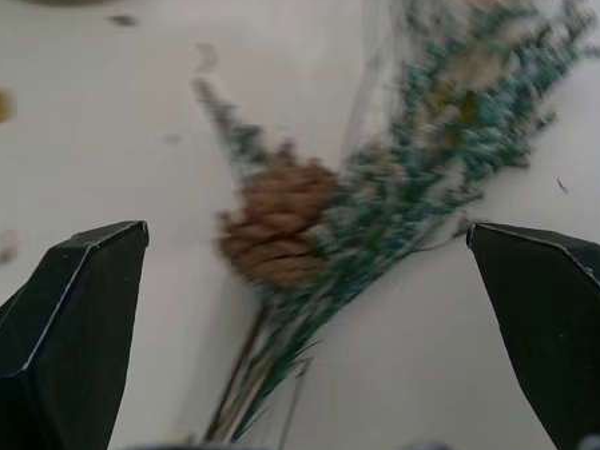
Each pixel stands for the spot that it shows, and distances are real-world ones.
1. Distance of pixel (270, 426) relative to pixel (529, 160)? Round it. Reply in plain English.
They're about 14 cm apart.
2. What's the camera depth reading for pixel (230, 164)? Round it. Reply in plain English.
18 cm, roughly.
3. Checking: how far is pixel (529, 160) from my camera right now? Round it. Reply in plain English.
Looks like 21 cm.
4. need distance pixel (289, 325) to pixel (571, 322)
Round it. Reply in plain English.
It's about 10 cm.
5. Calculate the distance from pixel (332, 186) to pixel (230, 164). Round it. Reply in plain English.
Looks like 4 cm.
